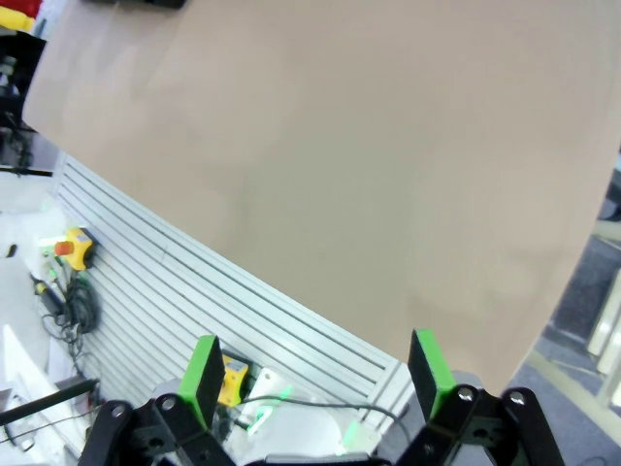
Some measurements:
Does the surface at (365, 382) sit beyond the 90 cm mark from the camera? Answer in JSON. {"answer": false}
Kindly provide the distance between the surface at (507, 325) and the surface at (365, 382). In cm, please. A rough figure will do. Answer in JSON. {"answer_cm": 27}
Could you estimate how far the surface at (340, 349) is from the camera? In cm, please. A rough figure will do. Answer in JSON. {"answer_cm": 56}
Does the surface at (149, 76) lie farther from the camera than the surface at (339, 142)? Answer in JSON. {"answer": true}
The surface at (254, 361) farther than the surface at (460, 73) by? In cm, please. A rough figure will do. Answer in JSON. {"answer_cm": 26}
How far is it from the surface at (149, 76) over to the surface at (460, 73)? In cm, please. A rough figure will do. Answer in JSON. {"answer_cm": 48}
